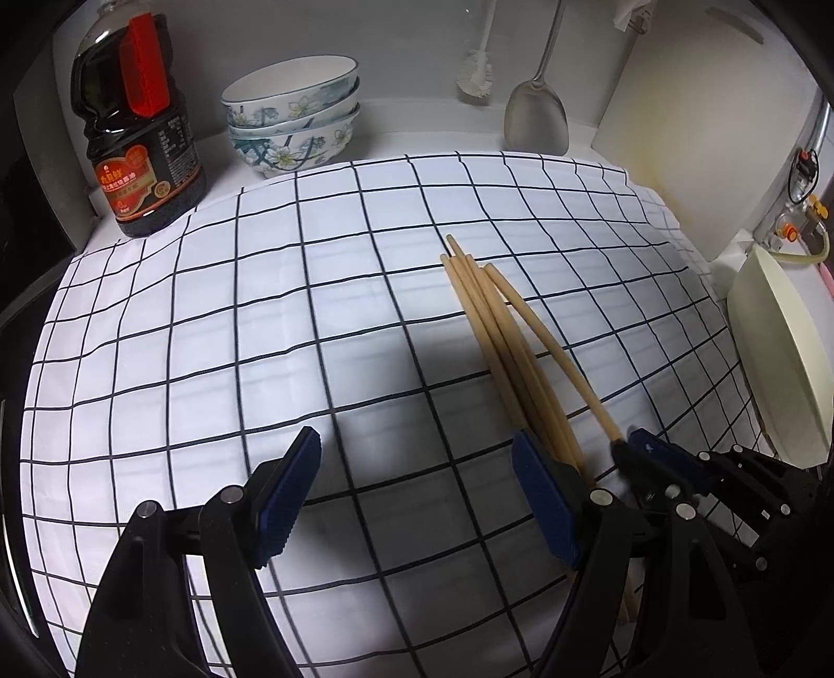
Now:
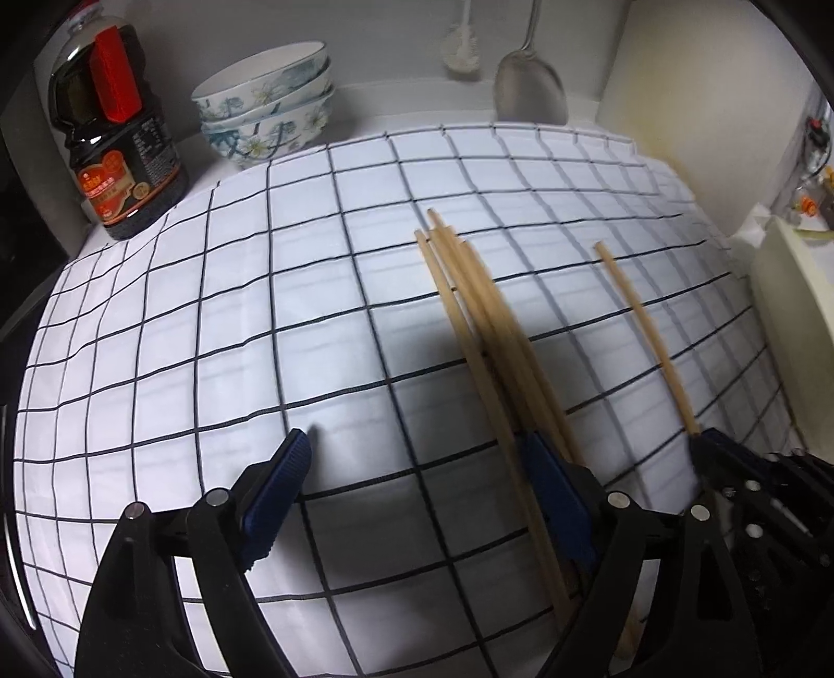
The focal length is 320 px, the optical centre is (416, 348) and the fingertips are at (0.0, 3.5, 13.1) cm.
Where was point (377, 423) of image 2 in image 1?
[417, 425]
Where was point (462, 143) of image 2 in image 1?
[476, 170]
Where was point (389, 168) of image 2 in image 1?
[412, 191]
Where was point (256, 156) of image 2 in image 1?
[283, 167]
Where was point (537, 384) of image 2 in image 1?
[545, 393]
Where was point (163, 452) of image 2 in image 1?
[205, 454]
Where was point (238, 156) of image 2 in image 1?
[265, 165]
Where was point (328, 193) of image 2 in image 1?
[357, 211]
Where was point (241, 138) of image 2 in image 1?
[271, 148]
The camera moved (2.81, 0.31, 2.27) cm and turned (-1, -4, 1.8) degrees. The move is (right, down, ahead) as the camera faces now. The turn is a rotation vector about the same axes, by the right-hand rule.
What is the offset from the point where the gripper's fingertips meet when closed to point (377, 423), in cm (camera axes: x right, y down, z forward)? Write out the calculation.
Match in image 1: (417, 425)
Lens distortion: small
Without the rotation = (417, 425) rotated by (1, 4, -1.8) degrees = (442, 419)
Disparity in x = 442 - 377 = 65 px
Pixels from centre = 442 - 416 = 26 px
Depth = (focal length × move right - pixels from centre × move ahead) / disparity = (320 × 2.81 - 26 × 2.27) / 65 = (899.2 - 59.02) / 65 = 840.18 / 65 = 12.9 cm
Right of the camera = (x - centre x) × depth / focal length = (377 - 416) × 12.9 / 320 = -1.6 cm
Down from the camera = (y - centre y) × depth / focal length = (423 - 348) × 12.9 / 320 = 3.0 cm
Offset = (right, down, depth) - fingertips = (-1.6, 3.0, 12.9) - (0.0, 3.5, 13.1) = (-1.6, -0.5, -0.2) cm
Would the fingertips close on that exact spot? yes
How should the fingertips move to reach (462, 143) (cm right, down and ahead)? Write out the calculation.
Match in image 1: (476, 170)
Lens distortion: significant, but it mostly cancels in the depth
Without the rotation = (476, 170) rotated by (1, 4, -1.8) degrees = (494, 158)
Disparity in x = 494 - 462 = 32 px
Pixels from centre = 494 - 416 = 78 px
Depth = (focal length × move right - pixels from centre × move ahead) / disparity = (320 × 2.81 - 78 × 2.27) / 32 = (899.2 - 177.06) / 32 = 722.14 / 32 = 22.6 cm
Right of the camera ≈ 3.8 cm
Down from the camera ≈ -17.2 cm
Offset = (right, down, depth) - fingertips = (3.8, -17.2, 22.6) - (0.0, 3.5, 13.1) = (3.8, -20.7, 9.5) cm
Would the fingertips close on that exact spot? no
